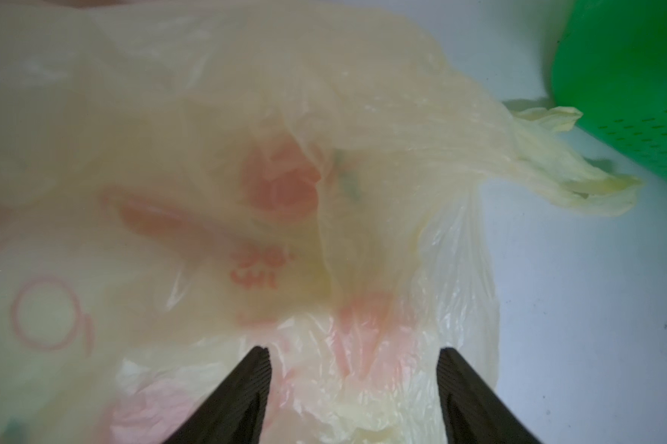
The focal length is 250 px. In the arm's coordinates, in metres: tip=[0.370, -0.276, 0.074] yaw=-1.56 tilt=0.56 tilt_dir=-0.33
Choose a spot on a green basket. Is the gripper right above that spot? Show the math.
Green basket: at (636, 59)
Going straight down, the gripper lands at: (338, 317)
Gap right in the picture: about 0.136 m
Gap up in the picture: about 0.122 m
Picture right, in the arm's axes = (cos(yaw), sin(yaw)) = (cos(-1.56), sin(-1.56)) = (0.011, -1.000)
Picture up, in the arm's axes = (-sin(yaw), cos(yaw)) = (1.000, 0.011)
Move = gap right * picture right + gap up * picture up = 0.136 * (0.011, -1.000) + 0.122 * (1.000, 0.011) = (0.123, -0.135) m
Goal = tip + move = (0.370, -0.276) + (0.123, -0.135) = (0.493, -0.411) m
Distance to move = sqrt(0.123^2 + (-0.135)^2) = 0.183 m
Lined up (within 0.02 m)? 0.183 >= 0.02, so no
